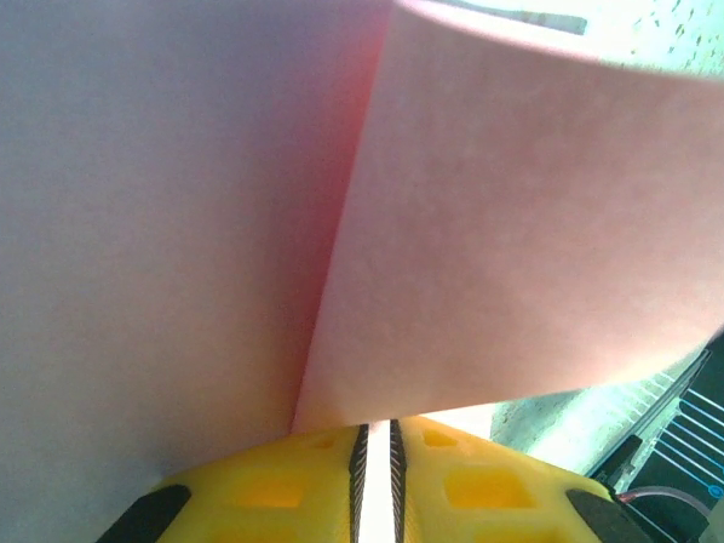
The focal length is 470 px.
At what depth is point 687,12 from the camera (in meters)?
0.102

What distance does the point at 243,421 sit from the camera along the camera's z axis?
0.238ft

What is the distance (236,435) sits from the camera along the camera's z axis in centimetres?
7.3

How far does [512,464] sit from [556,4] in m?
0.071

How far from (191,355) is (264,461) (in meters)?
0.022

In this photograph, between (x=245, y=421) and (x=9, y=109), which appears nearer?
(x=9, y=109)

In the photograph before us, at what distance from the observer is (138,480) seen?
6.4 cm

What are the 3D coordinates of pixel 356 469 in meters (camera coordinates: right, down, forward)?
(-0.001, 0.031, 0.074)

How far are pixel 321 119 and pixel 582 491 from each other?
0.058m

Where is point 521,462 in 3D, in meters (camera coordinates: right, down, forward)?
(0.024, 0.028, 0.069)

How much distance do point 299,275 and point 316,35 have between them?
0.030 m

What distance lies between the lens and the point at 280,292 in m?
0.064

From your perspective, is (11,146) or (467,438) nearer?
(11,146)

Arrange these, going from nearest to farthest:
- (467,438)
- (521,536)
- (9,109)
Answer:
(9,109)
(521,536)
(467,438)

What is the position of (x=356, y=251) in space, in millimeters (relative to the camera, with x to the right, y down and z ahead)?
(-1, -3, 71)

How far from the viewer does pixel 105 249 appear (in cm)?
4.7

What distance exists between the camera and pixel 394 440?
3.26 inches

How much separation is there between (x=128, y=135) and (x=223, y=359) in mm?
32

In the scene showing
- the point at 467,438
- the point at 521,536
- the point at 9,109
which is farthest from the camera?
the point at 467,438

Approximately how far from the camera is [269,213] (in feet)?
0.187

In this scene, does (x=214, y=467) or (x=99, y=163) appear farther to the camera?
(x=214, y=467)

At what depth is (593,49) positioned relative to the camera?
3.37 inches

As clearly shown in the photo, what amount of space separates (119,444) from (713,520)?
195 mm
